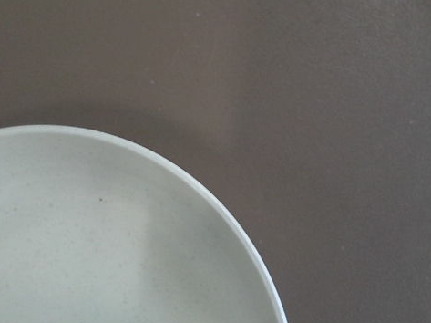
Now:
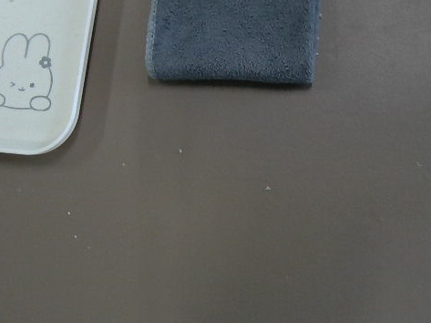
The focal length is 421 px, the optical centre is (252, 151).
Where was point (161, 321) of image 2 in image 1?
out of view
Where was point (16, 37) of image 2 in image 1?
out of view
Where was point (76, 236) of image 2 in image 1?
out of view
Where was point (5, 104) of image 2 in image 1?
out of view
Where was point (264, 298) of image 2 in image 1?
out of view
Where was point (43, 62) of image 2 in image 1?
out of view
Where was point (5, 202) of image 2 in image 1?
out of view
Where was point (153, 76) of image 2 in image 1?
out of view
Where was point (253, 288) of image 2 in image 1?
out of view
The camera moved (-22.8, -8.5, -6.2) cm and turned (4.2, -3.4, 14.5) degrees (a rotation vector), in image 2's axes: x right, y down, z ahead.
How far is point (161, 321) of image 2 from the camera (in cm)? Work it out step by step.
Same point in image 1: out of view, so can't triangulate
Depth by eye ≈ 29.3 cm
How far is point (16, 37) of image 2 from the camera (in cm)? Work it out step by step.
Same point in image 1: out of view, so can't triangulate
Depth by eye ≈ 34.6 cm
